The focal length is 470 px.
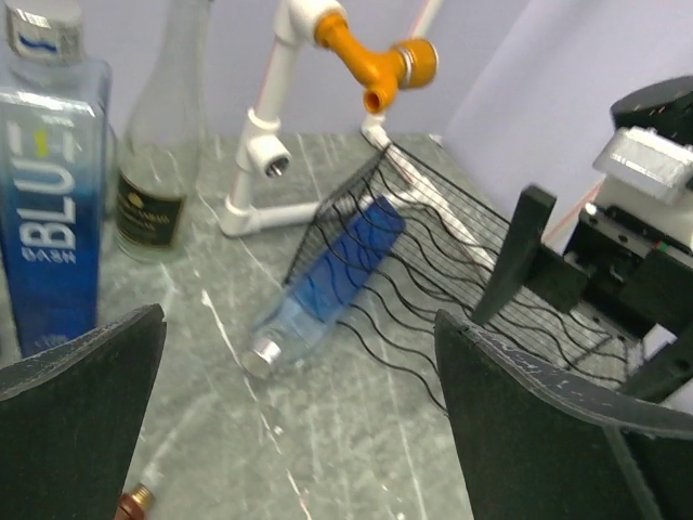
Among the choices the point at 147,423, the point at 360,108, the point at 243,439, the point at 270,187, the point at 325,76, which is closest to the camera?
the point at 147,423

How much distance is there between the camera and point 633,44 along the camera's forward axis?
738 millimetres

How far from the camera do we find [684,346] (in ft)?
0.876

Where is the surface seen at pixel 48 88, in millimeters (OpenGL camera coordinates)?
(-150, 86, -224)

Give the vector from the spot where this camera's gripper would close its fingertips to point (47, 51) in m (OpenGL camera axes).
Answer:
(-0.129, 0.119, -0.066)

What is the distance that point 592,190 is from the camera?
32.04 inches

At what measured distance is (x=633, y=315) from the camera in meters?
0.323

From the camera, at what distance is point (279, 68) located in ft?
1.382

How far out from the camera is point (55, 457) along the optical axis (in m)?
0.086

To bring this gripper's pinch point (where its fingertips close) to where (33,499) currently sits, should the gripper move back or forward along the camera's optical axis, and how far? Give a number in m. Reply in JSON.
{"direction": "back", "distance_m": 0.070}

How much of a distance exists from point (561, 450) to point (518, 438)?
1.6 cm

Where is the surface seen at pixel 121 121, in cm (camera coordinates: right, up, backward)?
(-30.5, 18.7, -61.4)

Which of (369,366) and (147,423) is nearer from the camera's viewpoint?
(147,423)

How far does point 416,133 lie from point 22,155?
832 mm

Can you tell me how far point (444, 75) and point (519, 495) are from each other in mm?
905

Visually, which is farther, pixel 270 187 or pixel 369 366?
pixel 270 187

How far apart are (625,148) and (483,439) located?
0.692 ft

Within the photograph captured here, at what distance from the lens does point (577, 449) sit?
6.9 centimetres

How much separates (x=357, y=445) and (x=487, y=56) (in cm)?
77.2

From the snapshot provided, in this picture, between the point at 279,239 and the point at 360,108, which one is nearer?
the point at 279,239

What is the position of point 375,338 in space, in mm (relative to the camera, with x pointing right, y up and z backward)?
(34, -96, -575)

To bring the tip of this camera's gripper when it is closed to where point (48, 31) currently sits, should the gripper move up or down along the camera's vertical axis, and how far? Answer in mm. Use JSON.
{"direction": "up", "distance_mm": 125}

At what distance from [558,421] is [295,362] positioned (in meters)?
0.451

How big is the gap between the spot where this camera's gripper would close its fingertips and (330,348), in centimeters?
40.0

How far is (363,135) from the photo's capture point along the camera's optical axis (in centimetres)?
88.2

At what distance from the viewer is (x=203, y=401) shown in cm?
43.8

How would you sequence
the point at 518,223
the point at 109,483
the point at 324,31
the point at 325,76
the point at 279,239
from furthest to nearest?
the point at 325,76
the point at 279,239
the point at 324,31
the point at 518,223
the point at 109,483
